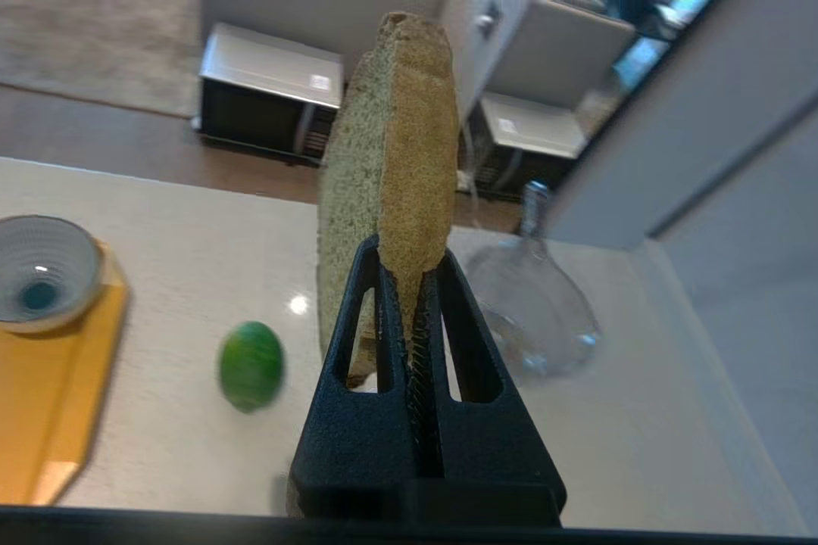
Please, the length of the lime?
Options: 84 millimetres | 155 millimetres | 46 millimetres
84 millimetres

